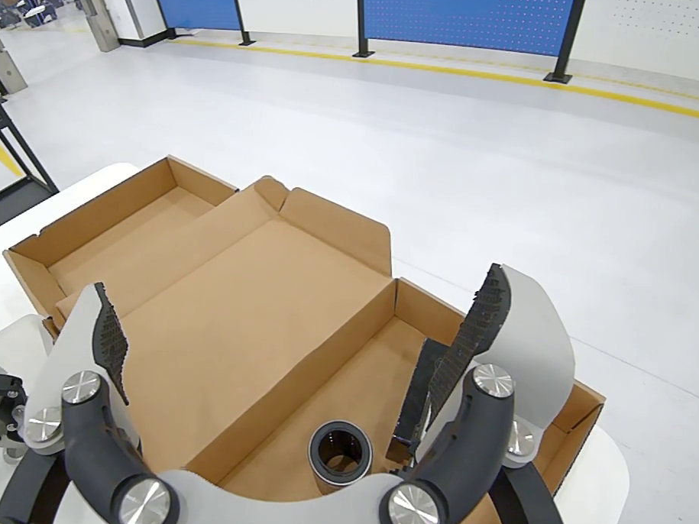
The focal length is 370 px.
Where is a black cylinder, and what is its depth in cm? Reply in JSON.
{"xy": [338, 451], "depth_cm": 32.3}
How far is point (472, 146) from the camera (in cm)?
178.3
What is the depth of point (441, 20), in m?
2.186
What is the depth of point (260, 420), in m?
0.352
